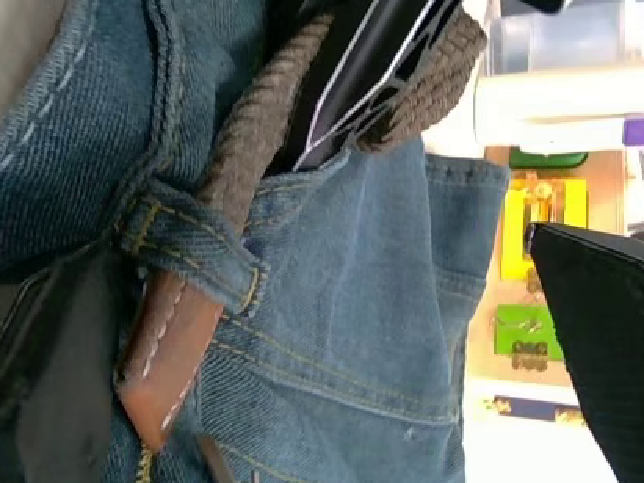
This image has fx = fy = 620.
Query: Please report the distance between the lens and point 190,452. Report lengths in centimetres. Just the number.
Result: 11.9
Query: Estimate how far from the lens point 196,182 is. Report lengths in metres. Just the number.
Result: 0.114
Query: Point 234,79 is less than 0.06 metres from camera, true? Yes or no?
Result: no
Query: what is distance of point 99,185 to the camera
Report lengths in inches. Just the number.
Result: 3.8
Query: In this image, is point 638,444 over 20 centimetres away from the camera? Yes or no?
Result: no
